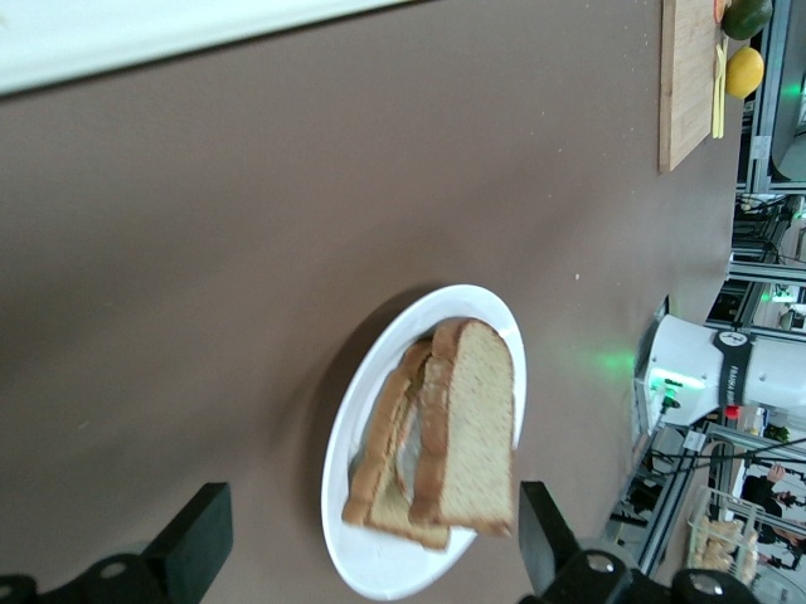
> hey which is nearer the gripper tips, the bread at x=462, y=478 or the white plate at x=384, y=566?
The bread.
